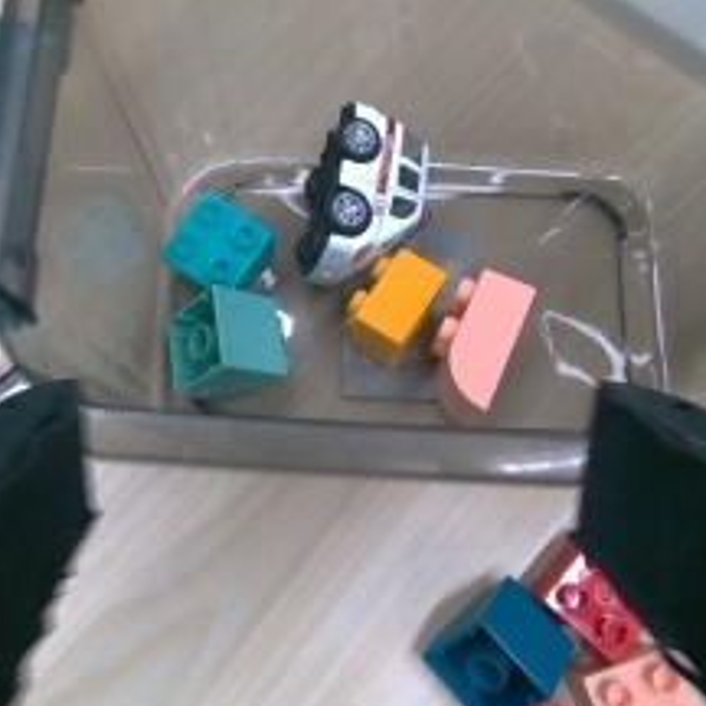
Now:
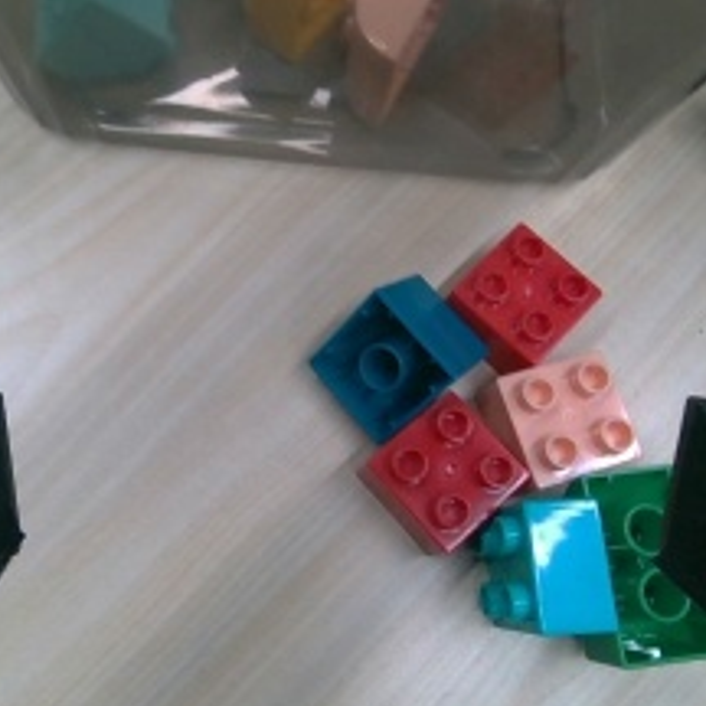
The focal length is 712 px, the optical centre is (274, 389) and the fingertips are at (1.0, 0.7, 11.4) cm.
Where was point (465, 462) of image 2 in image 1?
out of view
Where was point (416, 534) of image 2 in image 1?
out of view
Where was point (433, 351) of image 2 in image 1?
[528, 671]
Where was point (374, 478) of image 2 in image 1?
out of view
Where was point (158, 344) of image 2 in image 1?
[294, 635]
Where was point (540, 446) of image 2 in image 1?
out of view
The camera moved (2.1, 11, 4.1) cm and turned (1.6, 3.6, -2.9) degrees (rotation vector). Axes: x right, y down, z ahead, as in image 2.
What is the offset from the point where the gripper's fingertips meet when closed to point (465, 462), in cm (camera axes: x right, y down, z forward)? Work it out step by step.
In image 1: out of view, so can't triangulate
Depth ~ 18.7 cm
Right of the camera = (x - centre x) * depth / focal length = (465 - 274) * 18.7 / 712 = 5.0 cm
Down from the camera = (y - centre y) * depth / focal length = (462 - 389) * 18.7 / 712 = 1.9 cm
Offset = (right, down, depth) - fingertips = (5.0, 1.9, 18.7) - (1.0, 0.7, 11.4) = (4.0, 1.2, 7.3) cm
Between the fingers? no
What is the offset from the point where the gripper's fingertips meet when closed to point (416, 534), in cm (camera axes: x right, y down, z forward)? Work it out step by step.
In image 1: out of view, so can't triangulate
Depth ~ 19.4 cm
Right of the camera = (x - centre x) * depth / focal length = (416 - 274) * 19.4 / 712 = 3.9 cm
Down from the camera = (y - centre y) * depth / focal length = (534 - 389) * 19.4 / 712 = 4.0 cm
Offset = (right, down, depth) - fingertips = (3.9, 4.0, 19.4) - (1.0, 0.7, 11.4) = (2.9, 3.3, 8.0) cm
Between the fingers? no
